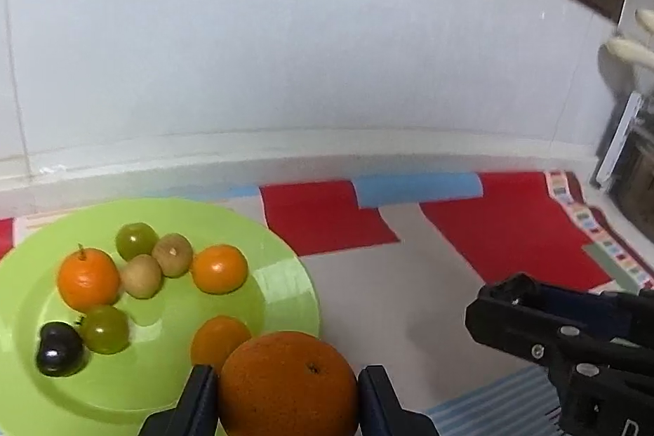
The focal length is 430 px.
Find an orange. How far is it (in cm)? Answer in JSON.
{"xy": [286, 387], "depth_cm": 10.5}
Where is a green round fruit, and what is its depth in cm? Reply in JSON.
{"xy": [103, 330], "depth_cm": 22.1}
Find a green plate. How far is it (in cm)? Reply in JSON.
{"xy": [72, 419], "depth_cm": 19.1}
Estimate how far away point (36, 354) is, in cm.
20.1
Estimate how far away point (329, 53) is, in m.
0.321
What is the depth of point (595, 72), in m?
0.419
